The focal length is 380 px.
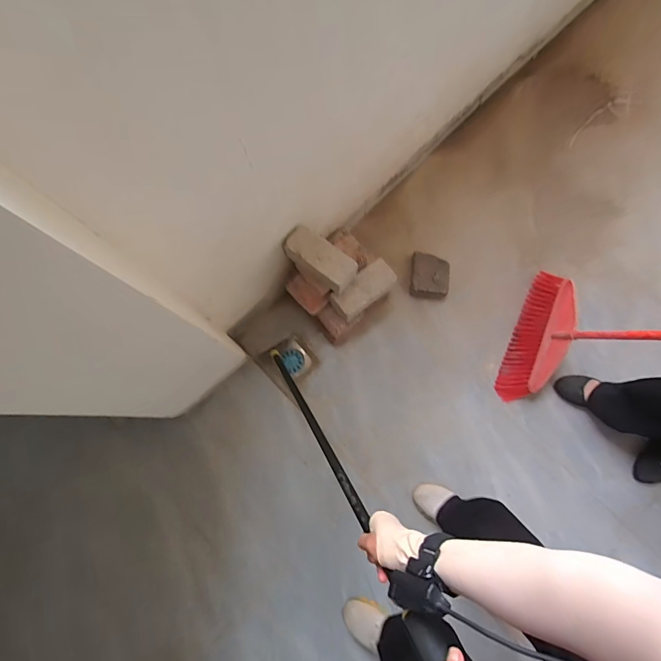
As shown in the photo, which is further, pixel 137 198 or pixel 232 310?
pixel 232 310

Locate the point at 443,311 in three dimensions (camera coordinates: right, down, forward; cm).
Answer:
(34.6, -5.7, 115.9)

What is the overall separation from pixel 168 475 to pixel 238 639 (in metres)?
0.44

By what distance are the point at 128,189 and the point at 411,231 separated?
0.90 meters

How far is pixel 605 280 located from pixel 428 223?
54.3 centimetres

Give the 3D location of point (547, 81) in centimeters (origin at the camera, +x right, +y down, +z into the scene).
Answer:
(69.0, -79.3, 120.9)

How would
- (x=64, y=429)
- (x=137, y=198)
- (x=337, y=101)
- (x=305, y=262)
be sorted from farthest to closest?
(x=64, y=429) > (x=305, y=262) > (x=337, y=101) > (x=137, y=198)

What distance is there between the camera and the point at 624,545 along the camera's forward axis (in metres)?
0.99

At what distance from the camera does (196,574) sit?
992mm

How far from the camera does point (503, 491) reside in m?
1.05

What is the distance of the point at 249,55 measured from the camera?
51.8 cm

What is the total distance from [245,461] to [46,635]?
70.9 centimetres

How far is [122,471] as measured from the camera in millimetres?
1063

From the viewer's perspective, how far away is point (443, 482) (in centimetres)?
105.9

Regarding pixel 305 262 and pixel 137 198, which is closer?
pixel 137 198

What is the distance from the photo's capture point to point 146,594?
97.5 cm

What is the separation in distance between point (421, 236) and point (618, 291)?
59.9 centimetres

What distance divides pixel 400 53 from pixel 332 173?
0.28 meters

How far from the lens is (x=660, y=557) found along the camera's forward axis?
3.198 feet

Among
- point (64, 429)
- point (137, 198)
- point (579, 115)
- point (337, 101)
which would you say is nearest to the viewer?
point (137, 198)

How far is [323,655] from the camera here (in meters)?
0.95

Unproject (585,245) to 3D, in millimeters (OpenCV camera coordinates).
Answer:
(758, -252, 1131)

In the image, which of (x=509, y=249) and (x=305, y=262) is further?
(x=509, y=249)
